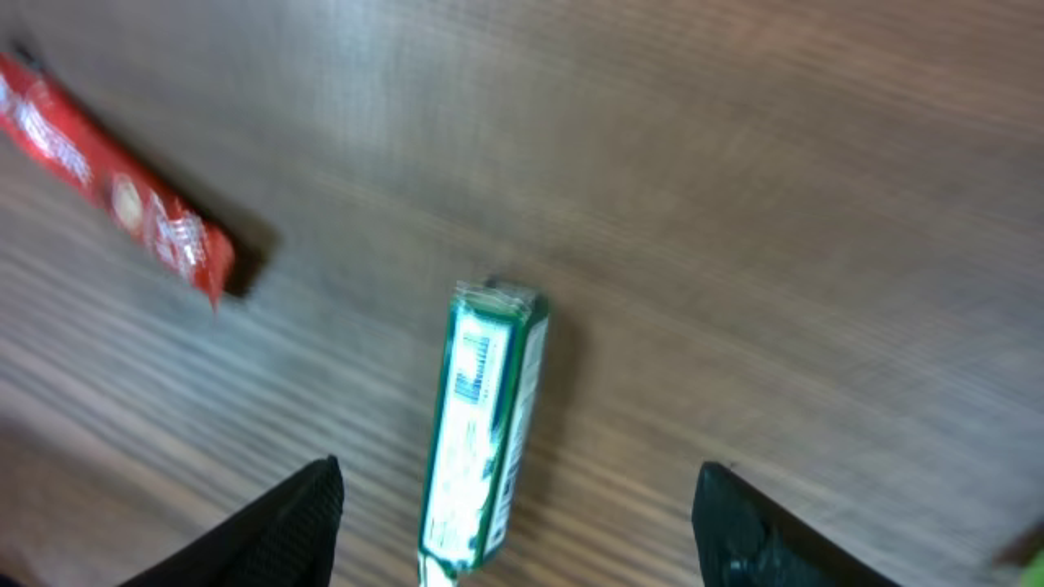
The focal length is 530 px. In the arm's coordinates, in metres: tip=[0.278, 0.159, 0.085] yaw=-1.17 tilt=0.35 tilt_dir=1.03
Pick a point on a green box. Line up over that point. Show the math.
Green box: at (498, 310)
Going straight down, the gripper lands at: (576, 353)
Error right in the picture ≈ -0.020 m
Error up in the picture ≈ 0.020 m
Picture right, in the arm's axes = (cos(yaw), sin(yaw)) = (cos(-1.17), sin(-1.17)) = (0.390, -0.921)
Picture up, in the arm's axes = (-sin(yaw), cos(yaw)) = (0.921, 0.390)
Move = error right × picture right + error up × picture up = -0.020 × (0.390, -0.921) + 0.020 × (0.921, 0.390) = (0.011, 0.026) m
Target = tip + move = (0.278, 0.159) + (0.011, 0.026) = (0.289, 0.185) m
Distance to move = √(0.011² + 0.026²) = 0.028 m
Lined up before moving (within 0.02 m)? 0.028 ≥ 0.02, so no
